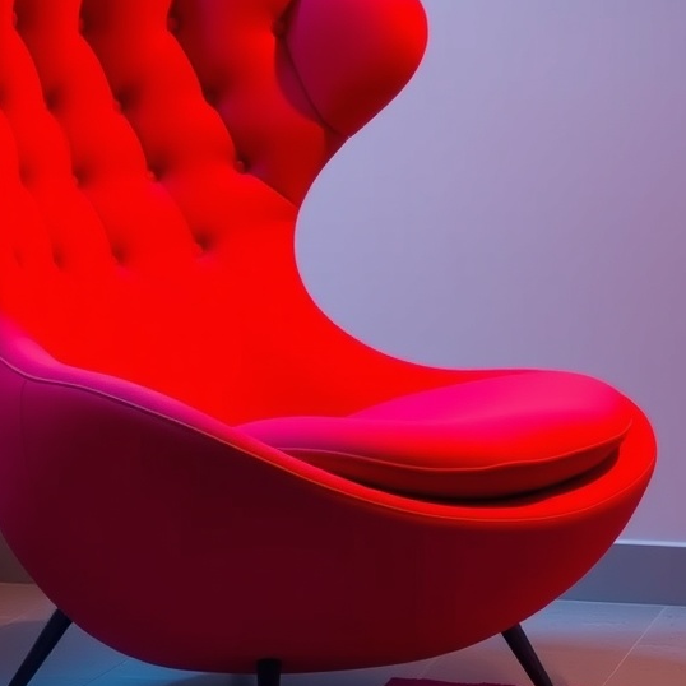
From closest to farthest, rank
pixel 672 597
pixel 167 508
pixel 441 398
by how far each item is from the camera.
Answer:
pixel 167 508, pixel 441 398, pixel 672 597

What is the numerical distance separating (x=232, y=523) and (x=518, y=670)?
0.94 meters

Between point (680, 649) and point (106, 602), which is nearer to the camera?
point (106, 602)

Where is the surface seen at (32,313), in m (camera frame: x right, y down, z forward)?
(-0.43, -0.04, 2.44)

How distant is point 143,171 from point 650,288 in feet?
3.45

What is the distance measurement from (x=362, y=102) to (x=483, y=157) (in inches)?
24.9

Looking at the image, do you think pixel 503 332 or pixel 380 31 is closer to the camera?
pixel 380 31

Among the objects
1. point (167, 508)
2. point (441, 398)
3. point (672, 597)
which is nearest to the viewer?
point (167, 508)

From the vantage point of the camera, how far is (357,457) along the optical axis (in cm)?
210

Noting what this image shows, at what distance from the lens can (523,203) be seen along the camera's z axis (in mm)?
3359

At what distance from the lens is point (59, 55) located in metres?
2.65

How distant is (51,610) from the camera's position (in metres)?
3.24

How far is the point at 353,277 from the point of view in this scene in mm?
3448

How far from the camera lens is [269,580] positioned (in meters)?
2.10

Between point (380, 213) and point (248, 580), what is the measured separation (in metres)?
1.43

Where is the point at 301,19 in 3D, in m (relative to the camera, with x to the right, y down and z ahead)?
(-0.07, -0.51, 2.81)

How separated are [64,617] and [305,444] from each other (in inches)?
22.6

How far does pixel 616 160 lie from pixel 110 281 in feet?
3.63

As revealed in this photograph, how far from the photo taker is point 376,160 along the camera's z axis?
341 cm

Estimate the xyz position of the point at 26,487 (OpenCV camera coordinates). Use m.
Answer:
(-0.39, 0.18, 2.20)

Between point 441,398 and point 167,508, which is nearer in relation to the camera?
point 167,508

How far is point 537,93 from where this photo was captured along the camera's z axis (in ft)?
10.9

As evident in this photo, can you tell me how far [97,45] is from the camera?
274cm
